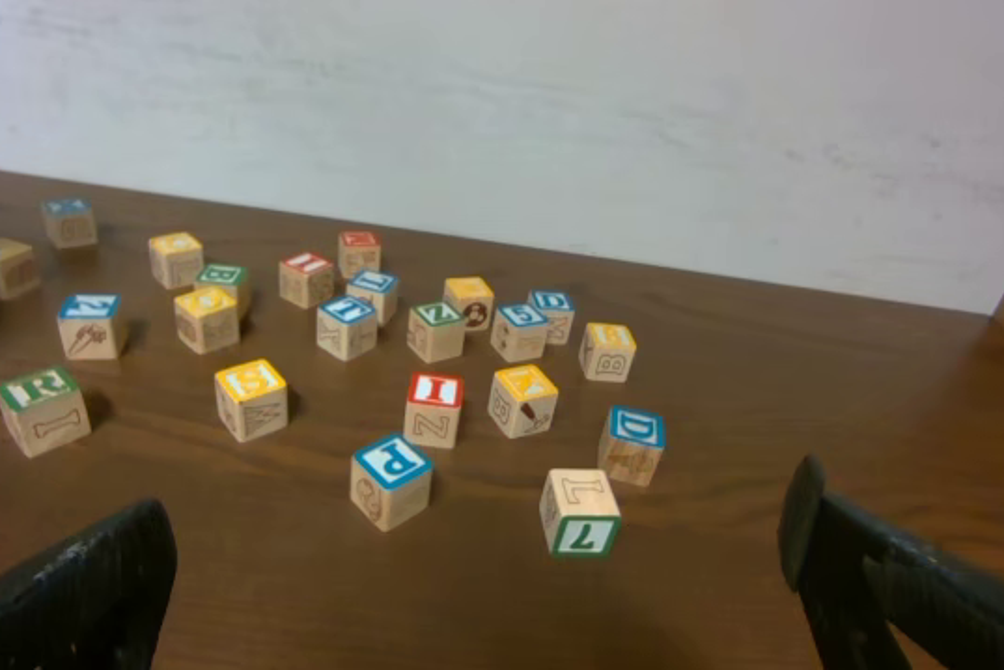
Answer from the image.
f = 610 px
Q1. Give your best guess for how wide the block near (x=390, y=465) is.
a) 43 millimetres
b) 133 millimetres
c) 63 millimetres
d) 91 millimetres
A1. a)

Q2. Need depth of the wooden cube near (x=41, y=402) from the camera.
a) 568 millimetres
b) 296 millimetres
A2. b)

